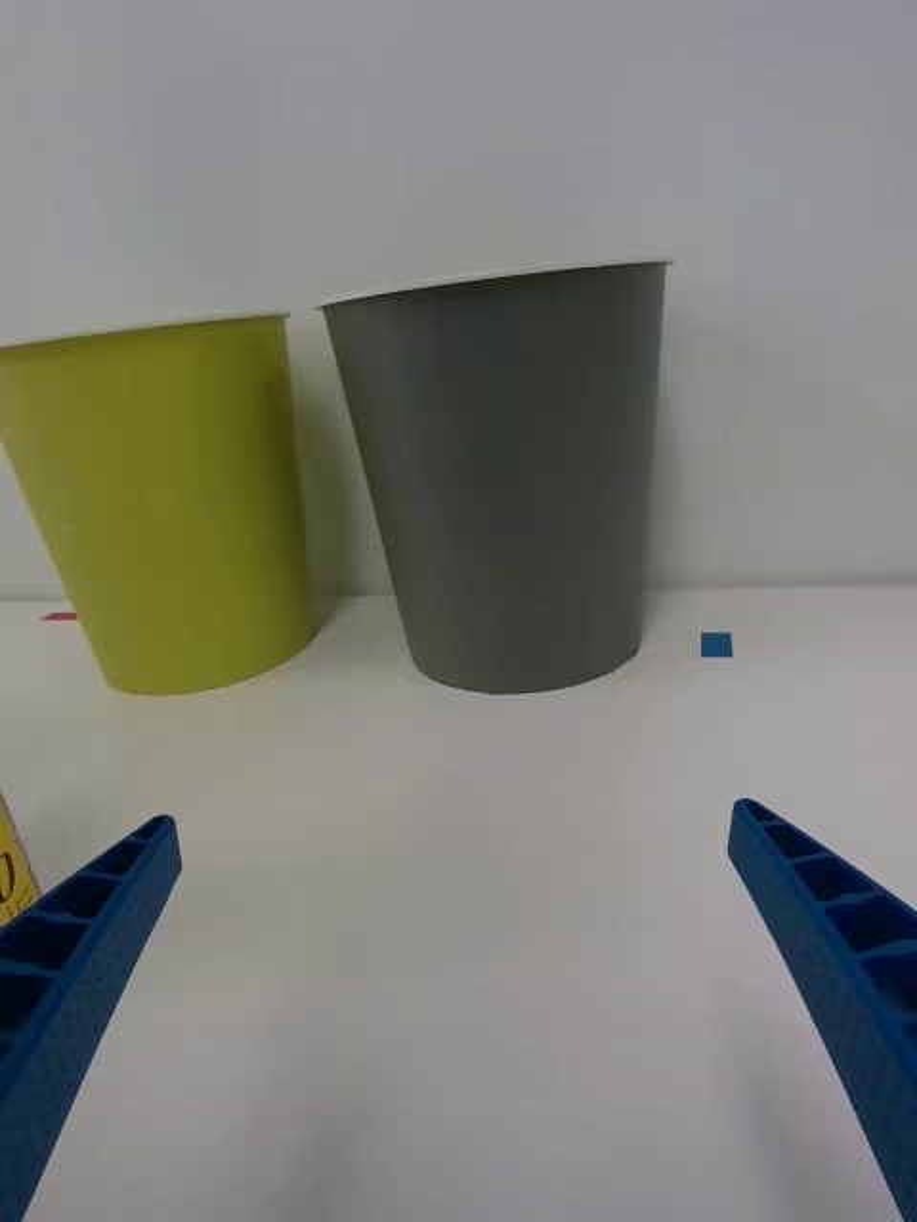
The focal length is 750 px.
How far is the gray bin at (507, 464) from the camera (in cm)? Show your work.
True size ≈ 22.3 cm
Edge pixels: (494, 278), (533, 690)
Size in pixels = √((533 - 494)² + (690 - 278)²) = 414 px
Distance = focal length × true size / size in pixels = 750 × 22.3 / 414 = 40.4 cm
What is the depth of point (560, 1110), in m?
0.209
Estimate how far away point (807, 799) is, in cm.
32.2
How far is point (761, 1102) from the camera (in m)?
0.204
